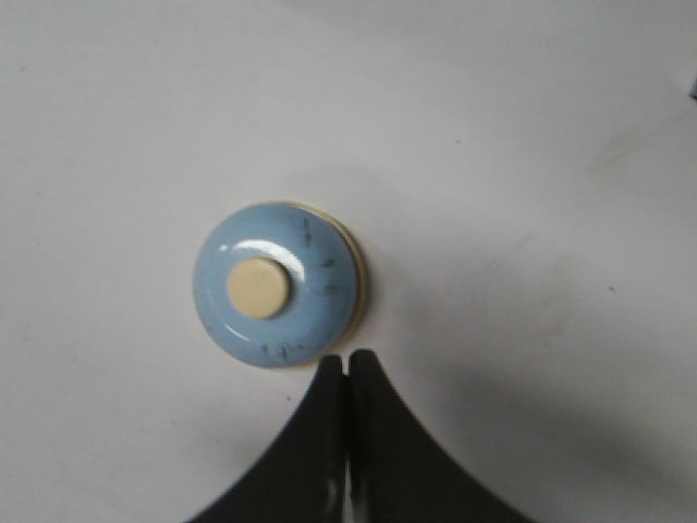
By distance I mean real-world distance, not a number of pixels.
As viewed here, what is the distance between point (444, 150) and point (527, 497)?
136 mm

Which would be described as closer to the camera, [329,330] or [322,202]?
[329,330]

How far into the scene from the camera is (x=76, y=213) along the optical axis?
22.1 cm

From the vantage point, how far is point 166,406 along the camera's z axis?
0.703ft

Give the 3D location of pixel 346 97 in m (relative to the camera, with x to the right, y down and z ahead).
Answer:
(0.001, -0.061, 0.216)

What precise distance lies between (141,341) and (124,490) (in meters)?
0.059

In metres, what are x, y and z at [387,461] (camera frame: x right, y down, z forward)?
(0.006, 0.029, 0.074)

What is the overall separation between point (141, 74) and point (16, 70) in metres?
0.054

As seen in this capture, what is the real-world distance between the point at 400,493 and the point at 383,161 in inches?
6.34

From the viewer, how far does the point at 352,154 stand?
0.215 metres

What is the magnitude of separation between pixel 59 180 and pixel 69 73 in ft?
0.149

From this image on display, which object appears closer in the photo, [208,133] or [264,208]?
[264,208]

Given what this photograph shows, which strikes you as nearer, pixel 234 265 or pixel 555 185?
pixel 234 265

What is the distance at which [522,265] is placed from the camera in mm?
208

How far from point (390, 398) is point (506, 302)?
128 mm

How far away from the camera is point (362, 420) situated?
88 mm

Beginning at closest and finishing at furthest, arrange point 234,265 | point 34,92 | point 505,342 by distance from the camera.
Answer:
1. point 234,265
2. point 505,342
3. point 34,92

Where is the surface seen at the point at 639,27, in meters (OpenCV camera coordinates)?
(0.114, -0.086, 0.210)

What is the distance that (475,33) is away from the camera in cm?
21.4

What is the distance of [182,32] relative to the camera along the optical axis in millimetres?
225

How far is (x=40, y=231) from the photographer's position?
0.728 ft

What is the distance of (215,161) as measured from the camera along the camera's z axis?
0.218 meters

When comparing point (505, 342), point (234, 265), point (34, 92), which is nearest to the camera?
point (234, 265)
